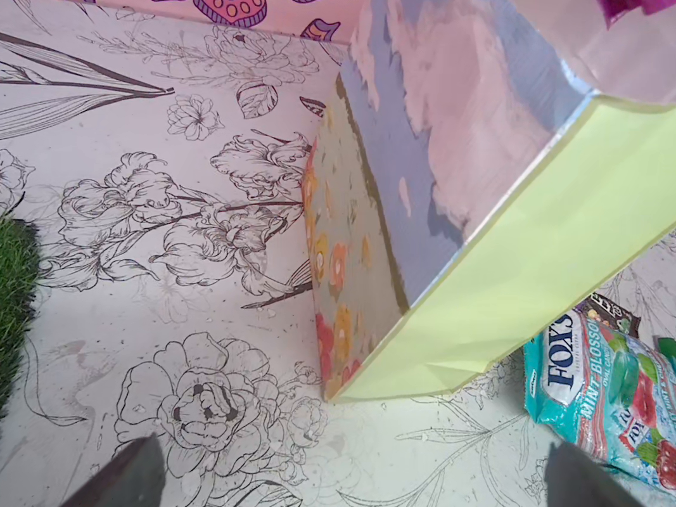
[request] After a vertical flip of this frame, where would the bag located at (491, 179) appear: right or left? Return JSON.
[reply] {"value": "right"}
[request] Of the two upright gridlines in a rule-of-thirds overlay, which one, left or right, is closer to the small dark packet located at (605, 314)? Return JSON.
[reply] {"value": "right"}
